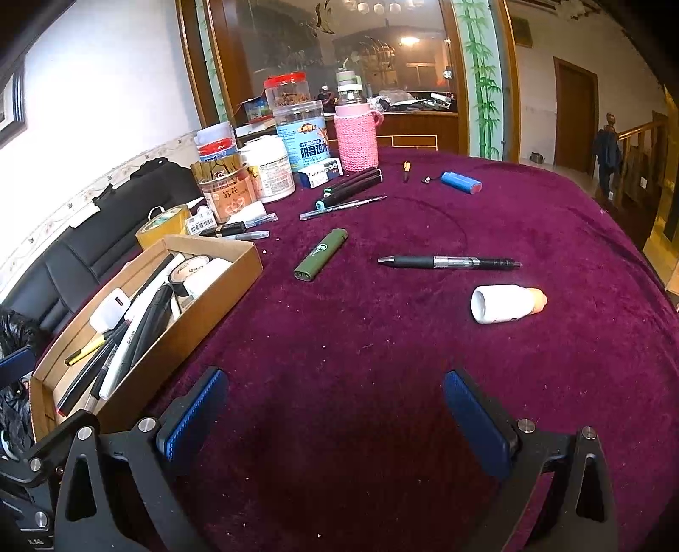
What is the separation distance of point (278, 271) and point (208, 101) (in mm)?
1713

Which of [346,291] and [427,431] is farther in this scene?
[346,291]

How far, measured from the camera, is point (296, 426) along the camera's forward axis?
141 mm

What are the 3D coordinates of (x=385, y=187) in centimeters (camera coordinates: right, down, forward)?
(8.4, -17.3, 40.2)

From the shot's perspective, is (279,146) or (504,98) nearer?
(279,146)

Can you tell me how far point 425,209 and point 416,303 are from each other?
0.182 m

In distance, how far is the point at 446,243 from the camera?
259mm

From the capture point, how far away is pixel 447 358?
15.8 cm

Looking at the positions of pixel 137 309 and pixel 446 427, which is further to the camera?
pixel 137 309

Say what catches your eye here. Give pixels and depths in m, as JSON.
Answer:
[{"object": "cardboard tray", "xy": [221, 297], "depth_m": 0.210}, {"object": "green lighter", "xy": [321, 253], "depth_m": 0.255}, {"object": "white capped bottle", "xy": [507, 304], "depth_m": 0.153}, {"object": "blue battery", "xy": [460, 182], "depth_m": 0.362}, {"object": "black pen", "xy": [449, 262], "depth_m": 0.223}, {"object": "pink knit-covered bottle", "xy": [355, 136], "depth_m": 0.428}]

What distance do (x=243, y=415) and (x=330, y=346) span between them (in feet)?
0.255

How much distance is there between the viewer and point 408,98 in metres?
0.928

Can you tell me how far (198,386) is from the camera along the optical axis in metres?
0.089

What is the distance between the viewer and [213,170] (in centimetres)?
32.6

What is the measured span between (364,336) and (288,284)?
0.096 metres

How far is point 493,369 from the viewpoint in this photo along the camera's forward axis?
0.144 m

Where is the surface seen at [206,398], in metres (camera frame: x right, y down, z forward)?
(-0.050, 0.041, 0.085)

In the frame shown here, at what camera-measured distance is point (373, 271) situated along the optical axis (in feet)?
0.784
